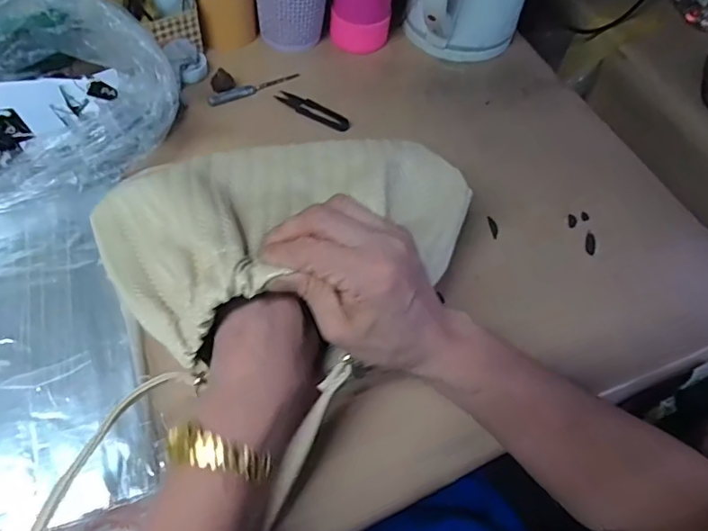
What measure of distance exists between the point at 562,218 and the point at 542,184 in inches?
1.81

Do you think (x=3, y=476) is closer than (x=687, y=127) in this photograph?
Yes

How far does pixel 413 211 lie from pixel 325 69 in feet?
1.069

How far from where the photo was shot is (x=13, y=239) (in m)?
0.450

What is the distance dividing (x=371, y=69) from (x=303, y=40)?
0.323 feet

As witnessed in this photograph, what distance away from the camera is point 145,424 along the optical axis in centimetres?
38.9

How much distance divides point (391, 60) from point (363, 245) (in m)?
0.478

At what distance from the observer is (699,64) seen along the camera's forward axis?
755 mm

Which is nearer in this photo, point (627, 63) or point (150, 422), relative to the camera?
point (150, 422)

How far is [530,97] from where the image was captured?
2.083ft

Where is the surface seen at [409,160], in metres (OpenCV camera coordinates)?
(0.048, -0.091, 0.444)

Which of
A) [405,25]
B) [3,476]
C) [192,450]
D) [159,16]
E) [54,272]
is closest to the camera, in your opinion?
[192,450]

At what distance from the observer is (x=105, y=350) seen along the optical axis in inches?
16.19

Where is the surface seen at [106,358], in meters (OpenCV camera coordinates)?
(-0.205, 0.077, 0.408)

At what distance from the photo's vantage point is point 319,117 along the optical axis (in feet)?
1.938

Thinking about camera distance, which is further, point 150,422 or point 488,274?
point 488,274

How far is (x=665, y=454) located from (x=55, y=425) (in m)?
0.422

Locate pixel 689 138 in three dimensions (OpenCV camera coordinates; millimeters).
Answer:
(452, -172, 707)

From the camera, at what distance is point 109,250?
1.308 ft

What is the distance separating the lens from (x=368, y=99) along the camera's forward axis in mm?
618

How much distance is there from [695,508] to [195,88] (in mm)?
610

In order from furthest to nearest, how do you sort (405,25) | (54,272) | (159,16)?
1. (405,25)
2. (159,16)
3. (54,272)

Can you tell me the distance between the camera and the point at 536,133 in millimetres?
600
